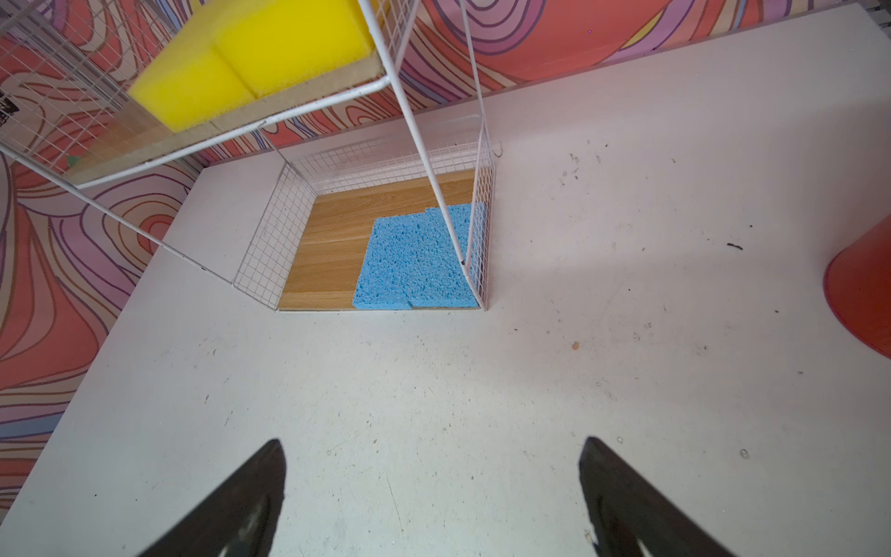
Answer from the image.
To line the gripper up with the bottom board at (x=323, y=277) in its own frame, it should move 140 mm to the left and 107 mm down.
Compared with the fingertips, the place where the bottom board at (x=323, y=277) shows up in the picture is higher.
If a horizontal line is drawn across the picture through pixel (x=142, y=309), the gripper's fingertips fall below it.
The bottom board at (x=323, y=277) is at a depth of 433 mm.
